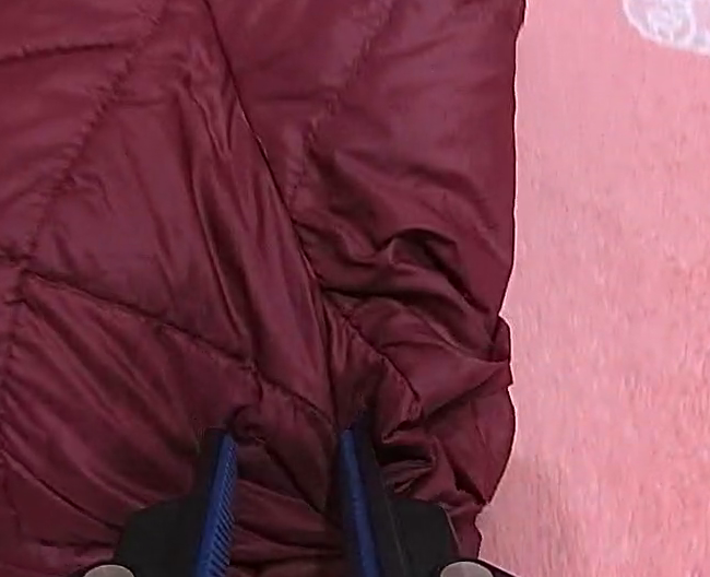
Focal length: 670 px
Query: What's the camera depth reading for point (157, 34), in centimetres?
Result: I'd say 13.7 cm.
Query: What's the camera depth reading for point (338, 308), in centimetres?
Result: I'd say 11.9 cm.
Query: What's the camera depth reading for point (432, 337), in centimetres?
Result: I'd say 12.0 cm.
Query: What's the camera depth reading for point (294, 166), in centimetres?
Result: I'd say 12.5 cm.
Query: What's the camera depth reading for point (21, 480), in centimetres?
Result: I'd say 10.7 cm.
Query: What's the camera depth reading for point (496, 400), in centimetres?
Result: I'd say 13.9 cm.
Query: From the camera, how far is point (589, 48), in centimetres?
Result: About 25.2 cm.
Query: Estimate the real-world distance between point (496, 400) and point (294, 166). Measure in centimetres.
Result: Roughly 6.3 cm.
